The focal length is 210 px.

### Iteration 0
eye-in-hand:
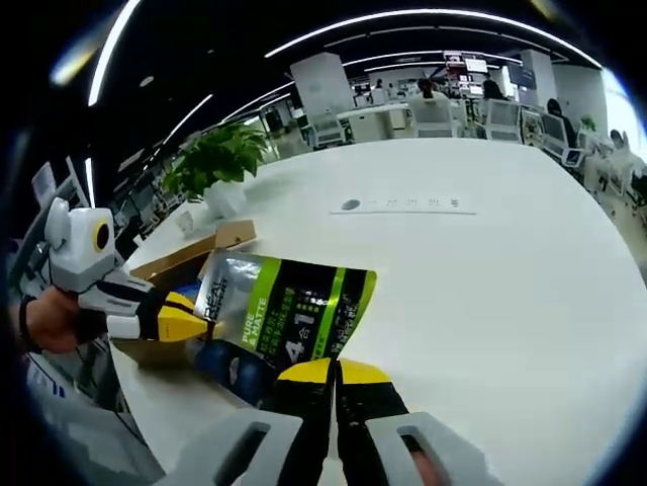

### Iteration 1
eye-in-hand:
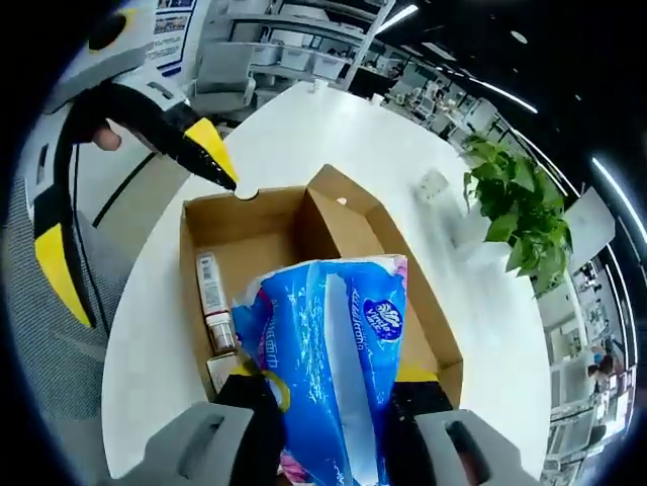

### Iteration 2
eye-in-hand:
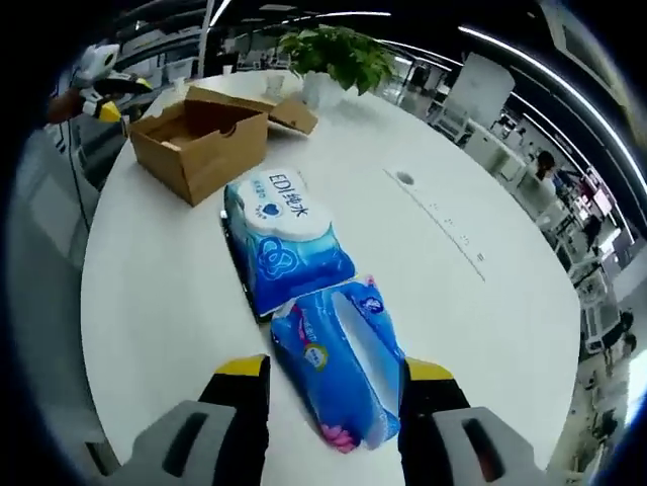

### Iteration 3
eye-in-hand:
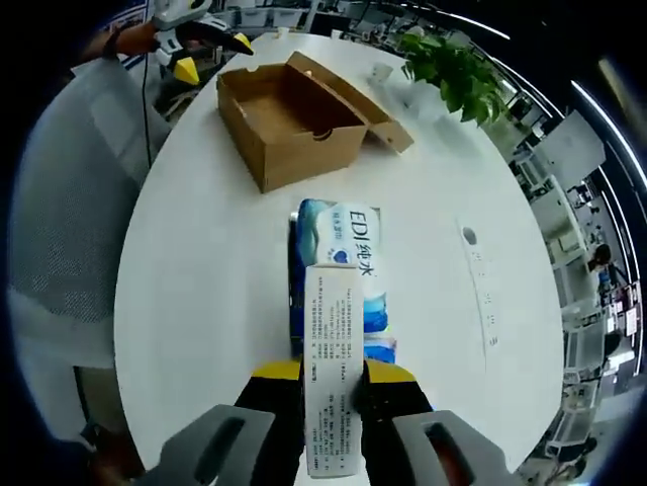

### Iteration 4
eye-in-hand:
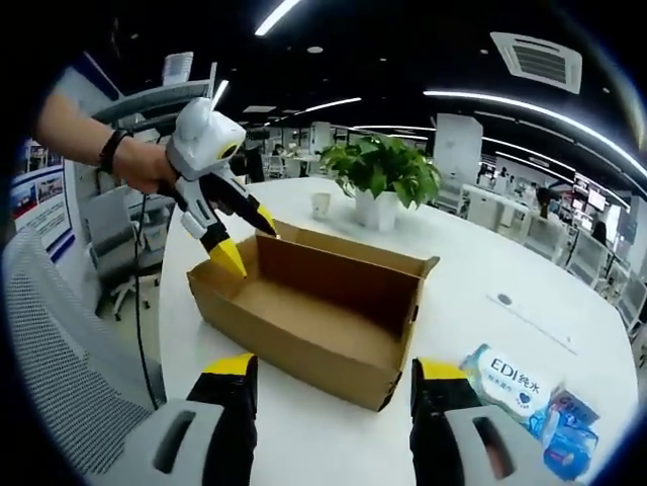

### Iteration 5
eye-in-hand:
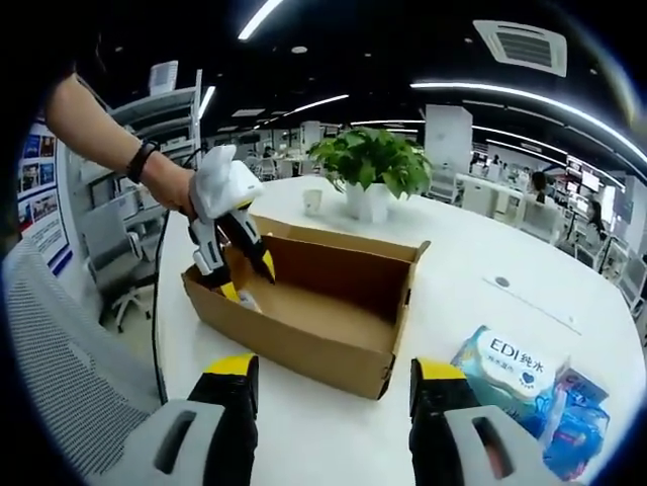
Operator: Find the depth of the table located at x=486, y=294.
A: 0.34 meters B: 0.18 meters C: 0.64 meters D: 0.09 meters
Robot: A
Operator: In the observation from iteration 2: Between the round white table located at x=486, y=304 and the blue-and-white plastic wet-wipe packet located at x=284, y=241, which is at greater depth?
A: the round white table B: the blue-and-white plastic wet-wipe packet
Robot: A
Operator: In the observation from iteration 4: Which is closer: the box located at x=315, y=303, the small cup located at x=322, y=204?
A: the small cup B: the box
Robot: B
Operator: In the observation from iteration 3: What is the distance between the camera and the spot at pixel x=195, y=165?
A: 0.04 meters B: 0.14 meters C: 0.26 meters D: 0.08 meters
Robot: C
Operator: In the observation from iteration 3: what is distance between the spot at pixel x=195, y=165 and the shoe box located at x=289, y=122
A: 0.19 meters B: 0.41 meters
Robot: A
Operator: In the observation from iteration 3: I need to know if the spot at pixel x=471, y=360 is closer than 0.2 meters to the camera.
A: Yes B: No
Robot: B
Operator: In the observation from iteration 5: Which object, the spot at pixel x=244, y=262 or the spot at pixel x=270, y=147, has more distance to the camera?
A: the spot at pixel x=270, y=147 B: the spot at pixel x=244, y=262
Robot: A
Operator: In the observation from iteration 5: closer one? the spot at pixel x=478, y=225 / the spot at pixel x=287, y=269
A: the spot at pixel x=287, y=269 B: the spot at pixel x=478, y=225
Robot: A
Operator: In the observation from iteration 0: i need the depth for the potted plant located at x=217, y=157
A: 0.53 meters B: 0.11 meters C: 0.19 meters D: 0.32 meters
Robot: A
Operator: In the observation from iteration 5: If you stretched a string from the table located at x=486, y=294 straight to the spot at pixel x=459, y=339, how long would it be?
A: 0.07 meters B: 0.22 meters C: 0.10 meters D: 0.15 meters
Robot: D
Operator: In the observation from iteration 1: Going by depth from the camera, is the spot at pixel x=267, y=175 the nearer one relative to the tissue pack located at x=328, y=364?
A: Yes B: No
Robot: B
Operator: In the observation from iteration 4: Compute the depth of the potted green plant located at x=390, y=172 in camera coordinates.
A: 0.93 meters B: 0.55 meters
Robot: B
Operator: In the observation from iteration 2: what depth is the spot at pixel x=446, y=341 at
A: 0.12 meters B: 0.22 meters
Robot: B
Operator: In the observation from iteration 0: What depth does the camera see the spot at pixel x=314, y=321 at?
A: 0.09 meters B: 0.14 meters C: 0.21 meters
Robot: B
